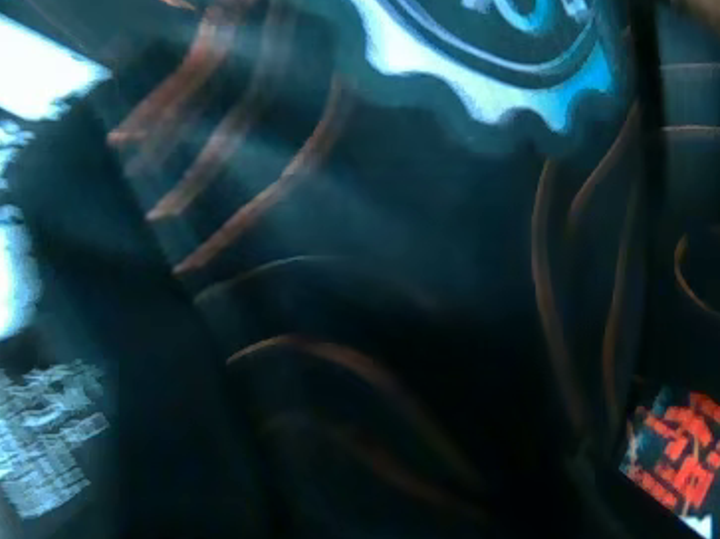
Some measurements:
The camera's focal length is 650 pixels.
> Could you estimate how far the spot at (x=510, y=327) is from the camera?
about 15.0 cm
> Is distance camera to the spot at (x=145, y=248) smaller than 9.8 cm?
no
> What is the true 3D distance from the spot at (x=510, y=327) to the spot at (x=106, y=56)?
about 11.9 cm
> depth from camera for the spot at (x=443, y=74)
about 14.6 cm
